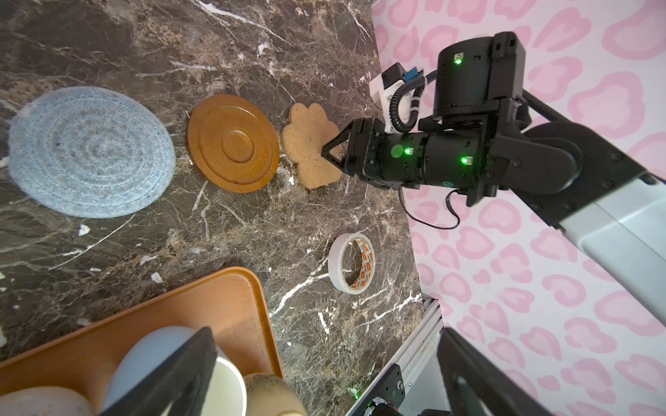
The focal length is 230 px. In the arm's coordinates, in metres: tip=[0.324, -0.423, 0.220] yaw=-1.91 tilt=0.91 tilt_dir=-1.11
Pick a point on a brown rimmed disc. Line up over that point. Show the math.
Brown rimmed disc: pixel (233, 144)
Where the gripper would land: (194, 282)
Gap right in the picture: about 0.033 m
Gap up in the picture: about 0.145 m
Picture right, in the arm's axes = (cos(yaw), sin(yaw)) = (cos(-1.91), sin(-1.91)) = (-0.333, -0.943)
Picture up, in the arm's axes = (-sin(yaw), cos(yaw)) = (0.943, -0.333)
Move = gap right * picture right + gap up * picture up = 0.033 * (-0.333, -0.943) + 0.145 * (0.943, -0.333) = (0.126, -0.079) m
Goal = tip + move = (0.324, -0.423) + (0.126, -0.079) = (0.450, -0.502) m
Length of the move = sqrt(0.126^2 + (-0.079)^2) = 0.149 m
Lined up before moving (within 0.02 m)? 0.149 >= 0.02, so no
